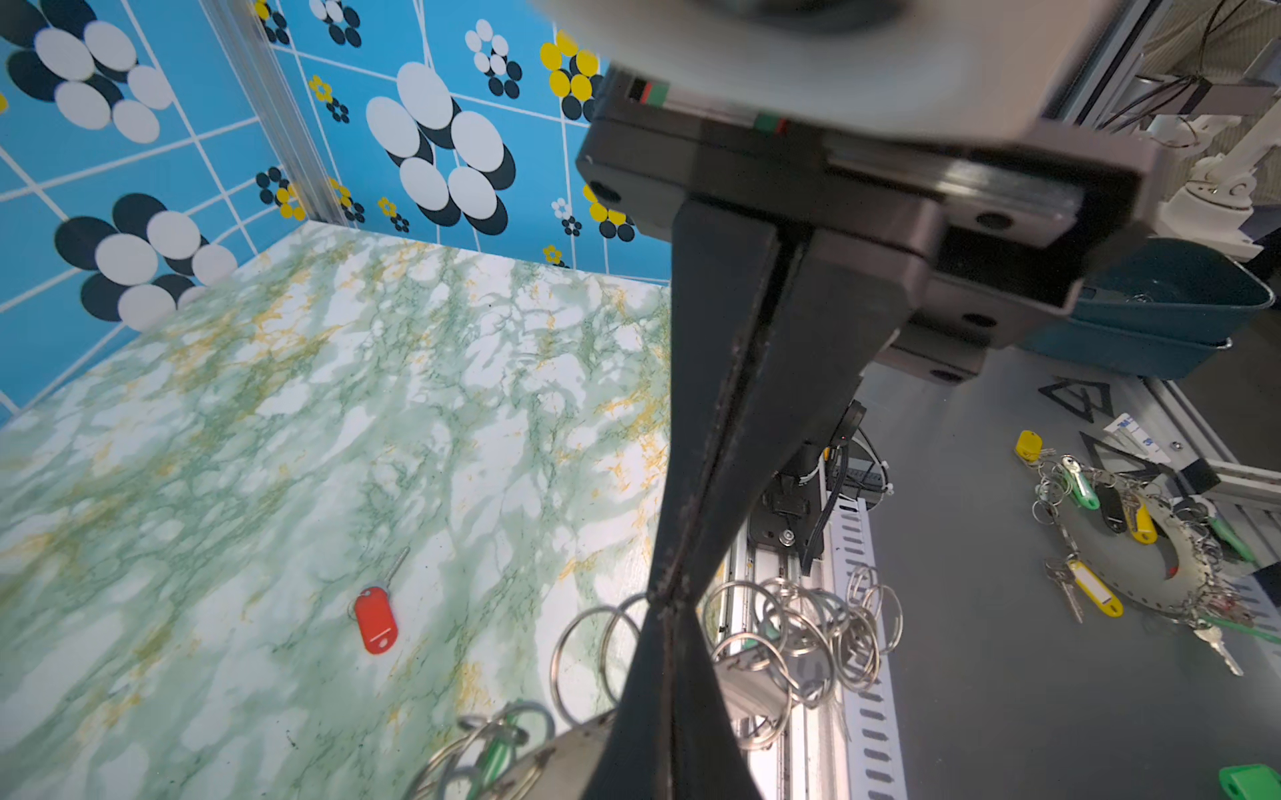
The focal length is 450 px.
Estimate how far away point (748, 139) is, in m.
0.082
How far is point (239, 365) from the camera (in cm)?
50.3
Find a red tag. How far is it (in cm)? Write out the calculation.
Position in the image: (375, 621)
Edges: (367, 588), (384, 651)
Size in pixels = sqrt((384 - 367)^2 + (651 - 588)^2) = 65 px
Real size ≈ 4.8 cm
Depth = focal length * real size / size in pixels = 450 * 4.8 / 65 = 33.2 cm
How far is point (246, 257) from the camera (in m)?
0.656
